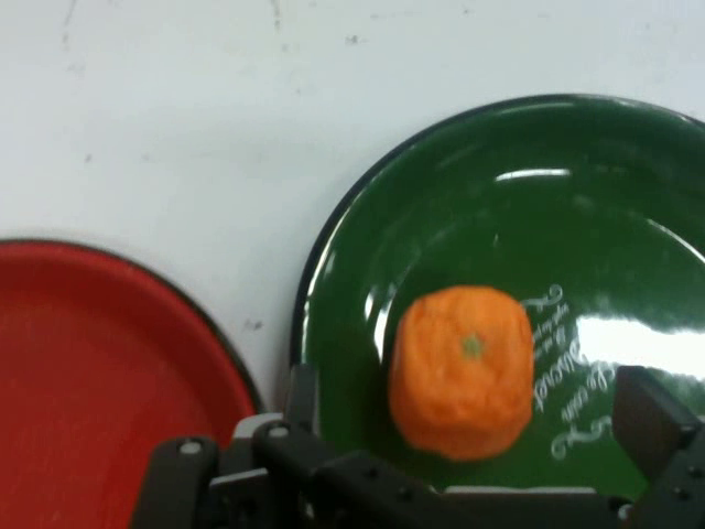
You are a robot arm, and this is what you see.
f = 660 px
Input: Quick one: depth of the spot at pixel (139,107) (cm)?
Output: Close to 34.0 centimeters.
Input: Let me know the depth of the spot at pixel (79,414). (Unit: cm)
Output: That's 28.1 centimeters.
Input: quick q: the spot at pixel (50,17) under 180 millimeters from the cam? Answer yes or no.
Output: no
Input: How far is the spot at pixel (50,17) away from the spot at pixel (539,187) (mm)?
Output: About 277 millimeters, straight-line.
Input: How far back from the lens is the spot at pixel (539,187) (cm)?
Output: Depth: 29.8 centimeters.
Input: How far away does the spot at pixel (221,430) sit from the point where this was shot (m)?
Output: Roughly 0.258 meters.
